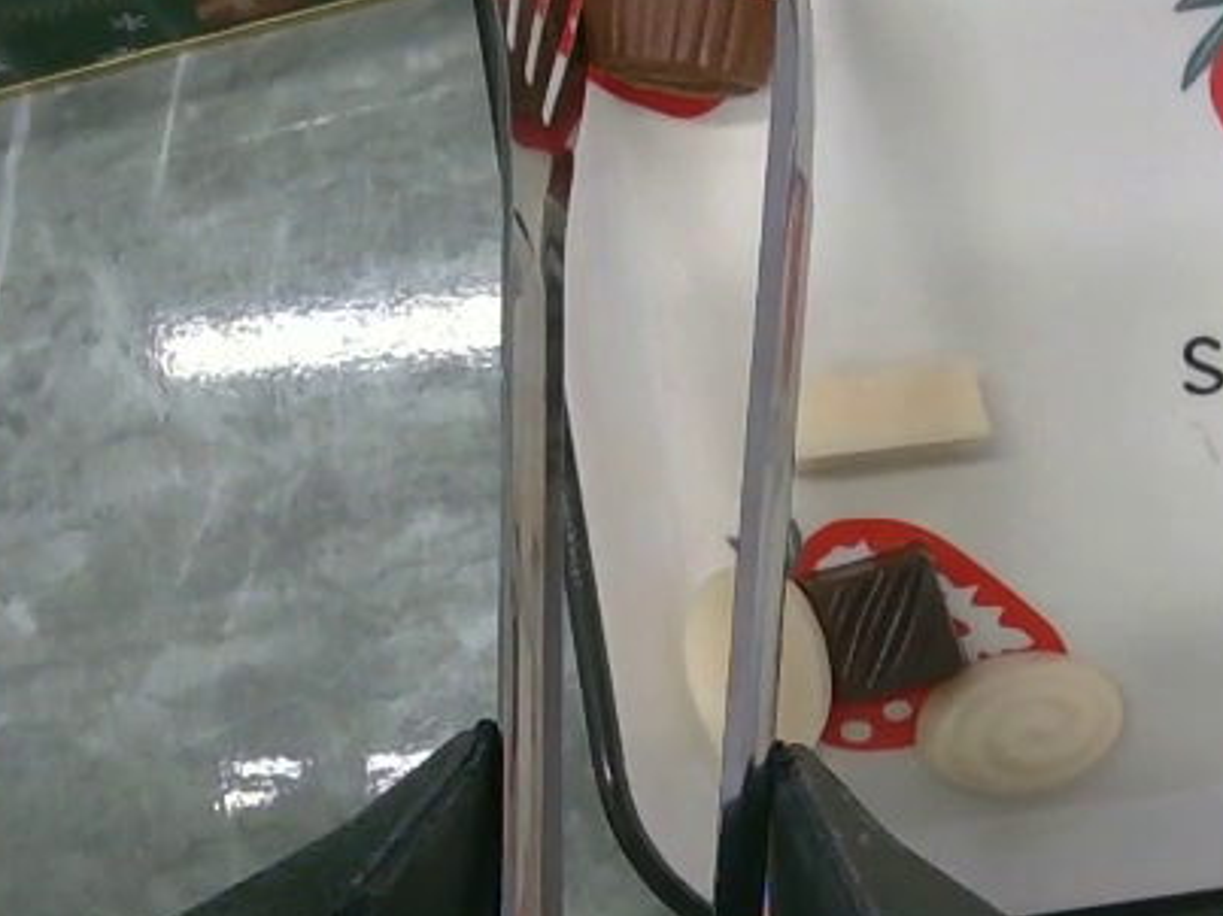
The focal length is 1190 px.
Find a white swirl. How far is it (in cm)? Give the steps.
Location: (1024, 726)
Edge pixels: (918, 726), (1121, 726)
Apparent span = 1121 - 918 = 203 px
Actual span ~ 3.9 cm
Distance = focal length * actual span / apparent span = 1190 * 3.9 / 203 = 22.9 cm
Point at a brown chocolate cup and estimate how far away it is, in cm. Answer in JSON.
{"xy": [675, 28], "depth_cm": 20.9}
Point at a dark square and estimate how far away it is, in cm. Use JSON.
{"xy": [881, 626], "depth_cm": 22.2}
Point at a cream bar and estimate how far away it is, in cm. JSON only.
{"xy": [893, 414], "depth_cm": 21.4}
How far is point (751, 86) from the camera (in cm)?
22.1
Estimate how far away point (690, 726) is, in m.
0.236
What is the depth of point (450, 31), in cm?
23.1
